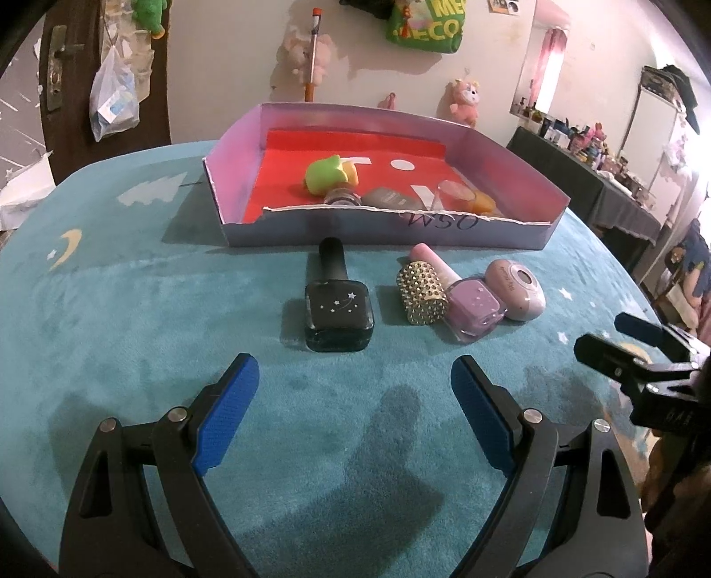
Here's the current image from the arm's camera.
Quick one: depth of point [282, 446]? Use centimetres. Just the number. 10.2
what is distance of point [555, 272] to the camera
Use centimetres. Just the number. 22.5
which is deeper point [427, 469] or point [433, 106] point [433, 106]
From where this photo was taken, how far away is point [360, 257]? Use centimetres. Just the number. 19.4
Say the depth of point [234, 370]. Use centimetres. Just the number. 9.6
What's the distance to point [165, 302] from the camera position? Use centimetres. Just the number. 14.2
